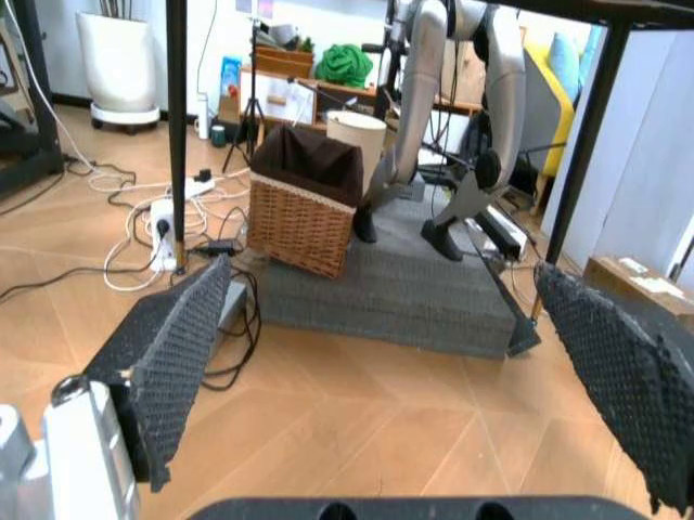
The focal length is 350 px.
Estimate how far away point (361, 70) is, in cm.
223.2
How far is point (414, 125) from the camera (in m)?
1.02
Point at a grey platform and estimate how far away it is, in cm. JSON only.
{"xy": [398, 293], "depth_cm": 106.1}
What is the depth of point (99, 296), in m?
1.03
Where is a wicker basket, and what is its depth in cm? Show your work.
Pixel: (299, 226)
Edge pixels: (251, 210), (347, 244)
Apparent span = sqrt((347 - 251)^2 + (244 - 210)^2) = 102 px
Physical span ≈ 28.6 cm
Depth = focal length * physical span / apparent span = 350 * 28.6 / 102 = 98.1 cm
